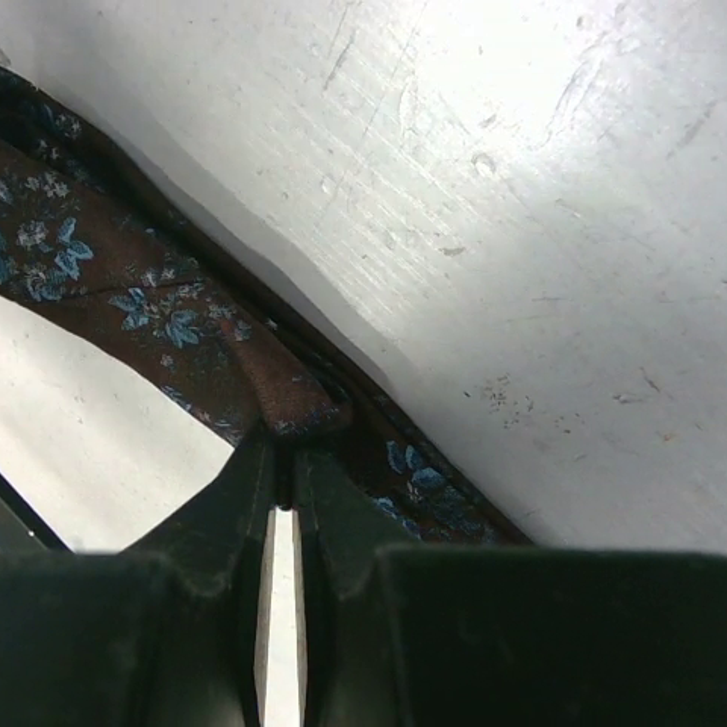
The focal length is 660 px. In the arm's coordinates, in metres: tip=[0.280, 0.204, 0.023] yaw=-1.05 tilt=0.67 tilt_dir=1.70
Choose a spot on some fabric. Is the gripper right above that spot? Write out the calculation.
Fabric: at (40, 212)
Where the gripper would land: (310, 417)
Error right in the image ≈ -0.049 m
Error up in the image ≈ 0.049 m
Image right, in the arm's axes = (cos(yaw), sin(yaw)) = (cos(-1.05), sin(-1.05)) = (0.498, -0.867)
Image up, in the arm's axes = (-sin(yaw), cos(yaw)) = (0.867, 0.498)
Move = error right · image right + error up · image up = -0.049 · (0.498, -0.867) + 0.049 · (0.867, 0.498) = (0.018, 0.067) m
Target = tip + move = (0.280, 0.204) + (0.018, 0.067) = (0.298, 0.271) m
Length of the move = √(0.018² + 0.067²) = 0.069 m
Lined up (within 0.02 m)? 0.069 ≥ 0.02, so no
